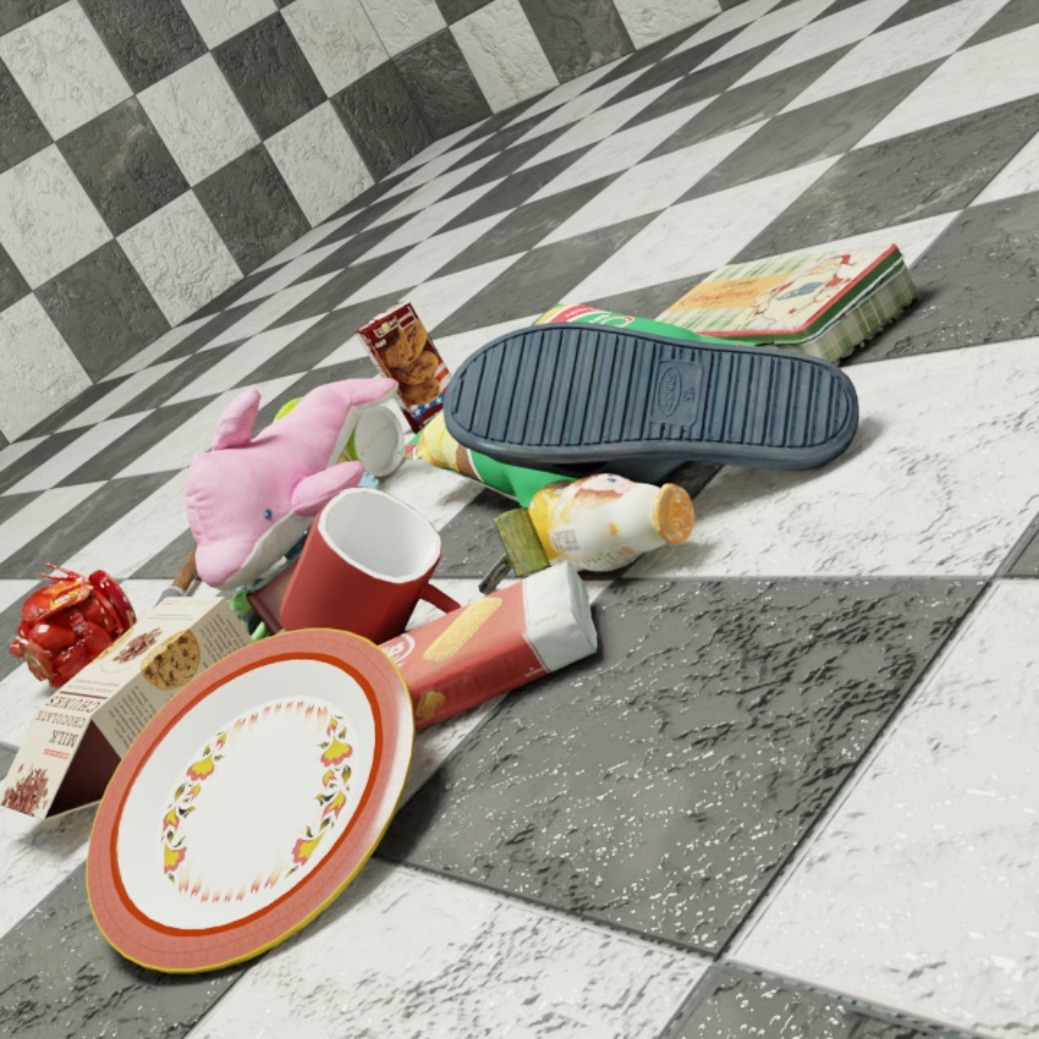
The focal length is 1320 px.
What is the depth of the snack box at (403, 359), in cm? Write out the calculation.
Opposite edges: (381, 313), (437, 412)
Real span ≈ 10.7 cm
Span in the image = √((437 − 381)² + (412 − 313)²) = 114 px
Distance from the camera = focal length × real span / span in the image = 1320 × 10.7 / 114 = 123.9 cm
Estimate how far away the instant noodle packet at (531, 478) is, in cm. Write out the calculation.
Opposite edges: (413, 456), (735, 342)
Real span ≈ 26.6 cm
Span in the image = √((735 − 413)² + (456 − 342)²) = 342 px
Distance from the camera = focal length × real span / span in the image = 1320 × 26.6 / 342 = 102.7 cm
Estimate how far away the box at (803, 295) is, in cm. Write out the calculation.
Opposite edges: (660, 316), (917, 295)
Real span ≈ 20.1 cm
Span in the image = √((917 − 660)² + (316 − 295)²) = 258 px
Distance from the camera = focal length × real span / span in the image = 1320 × 20.1 / 258 = 102.8 cm
